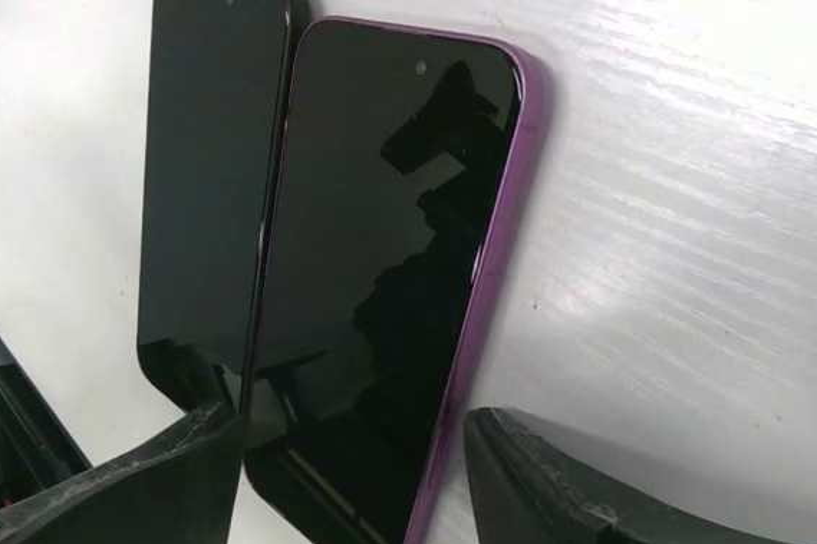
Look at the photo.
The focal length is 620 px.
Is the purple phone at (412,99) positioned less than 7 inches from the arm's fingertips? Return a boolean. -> true
